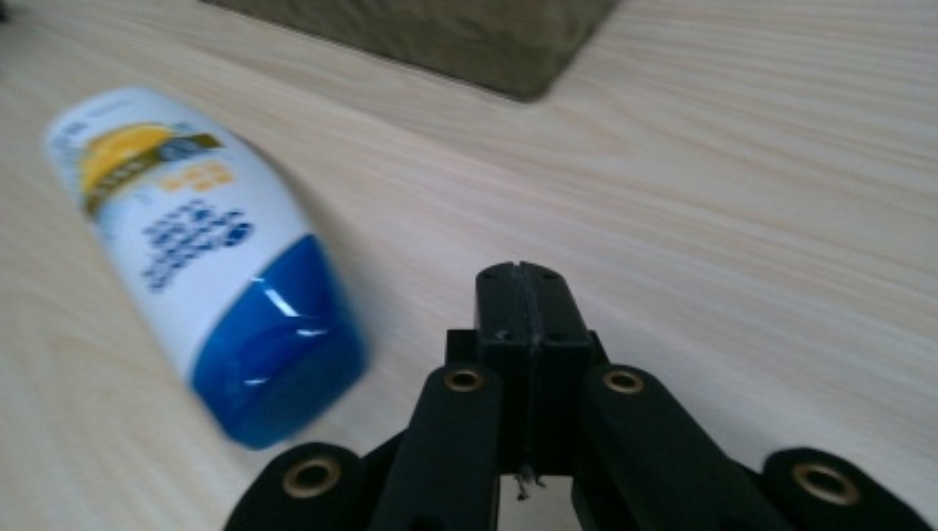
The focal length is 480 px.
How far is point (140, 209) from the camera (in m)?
0.153
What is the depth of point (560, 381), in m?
0.075
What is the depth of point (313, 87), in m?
0.231
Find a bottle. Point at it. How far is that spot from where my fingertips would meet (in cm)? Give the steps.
Where the fingertips would meet: at (506, 293), depth ≈ 11.2 cm
Bottle: at (213, 248), depth ≈ 14.0 cm
Forward = object depth - fingertip depth = 14.0 - 11.2 = 2.8 cm
Right of the fingertips ≈ -8.3 cm
Down from the fingertips ≈ -1.1 cm
Total distance = sqrt(forward^2 + right^2 + down^2) = sqrt(2.8^2 + (-8.3)^2 + (-1.1)^2) = 8.8 cm
